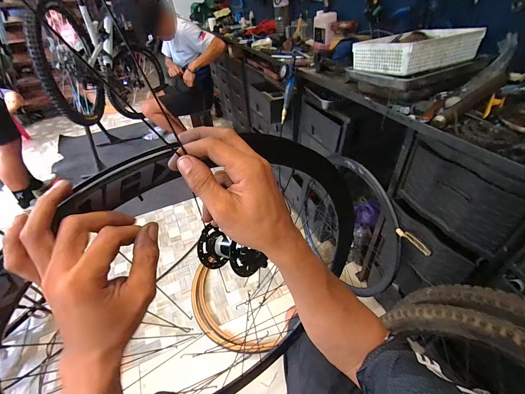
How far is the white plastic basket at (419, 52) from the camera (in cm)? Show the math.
Opposite edges: (352, 63), (481, 42)
Physical size ≈ 44.6 cm
Size in pixels = √((481 − 352)² + (63 − 42)²) = 131 px
Focal length ≈ 250 px
Depth = focal length × physical size ÷ size in pixels = 250 × 44.6 ÷ 131 = 85.1 cm
